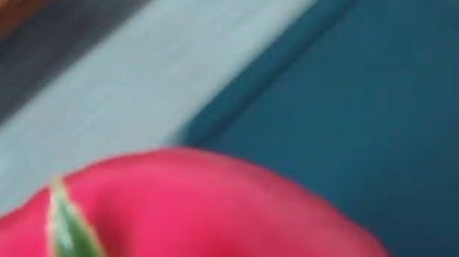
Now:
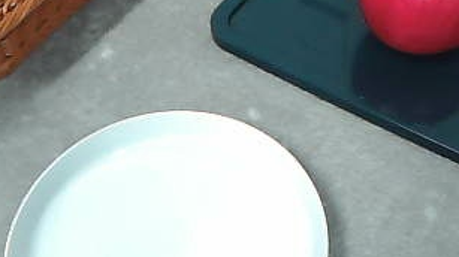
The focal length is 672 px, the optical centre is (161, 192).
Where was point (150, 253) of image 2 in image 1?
out of view
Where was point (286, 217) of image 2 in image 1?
out of view
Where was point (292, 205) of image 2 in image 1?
out of view
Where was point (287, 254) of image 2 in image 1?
out of view
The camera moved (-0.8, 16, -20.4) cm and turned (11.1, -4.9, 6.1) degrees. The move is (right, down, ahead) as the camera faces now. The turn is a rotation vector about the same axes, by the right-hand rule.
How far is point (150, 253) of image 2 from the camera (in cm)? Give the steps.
Same point in image 1: out of view, so can't triangulate
Depth by eye ≈ 39.6 cm
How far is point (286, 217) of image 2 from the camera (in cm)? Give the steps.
Same point in image 1: out of view, so can't triangulate
Depth by eye ≈ 38.9 cm
